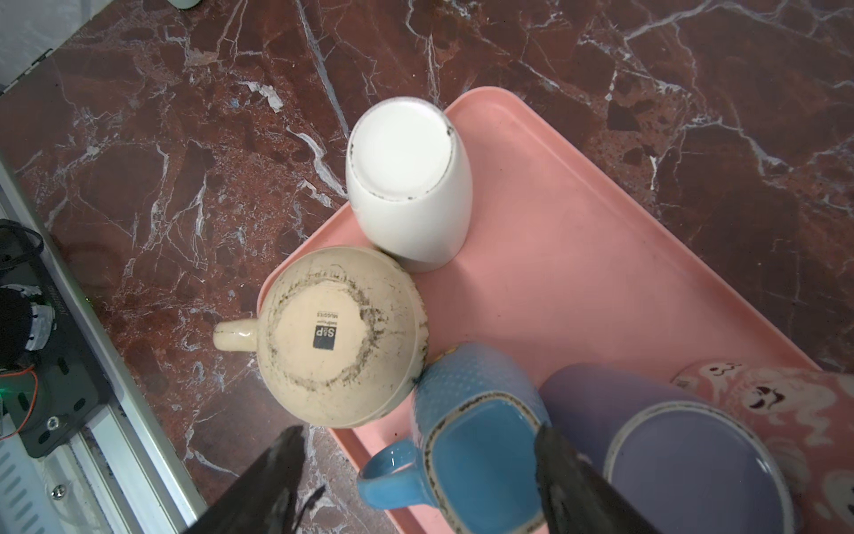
### With respect to the camera, is the pink tray at column 553, row 230 moved farther or closer when it's brought to the upside-down blue mug at column 481, row 443?
[A] farther [B] closer
B

### To move away from the upside-down blue mug at column 481, row 443, should the gripper go up or down in the image?
[A] down [B] up
B

### Tell me if the pink tray at column 553, row 230 is up or down from the upside-down blue mug at column 481, row 443 in this photo.
[A] down [B] up
B

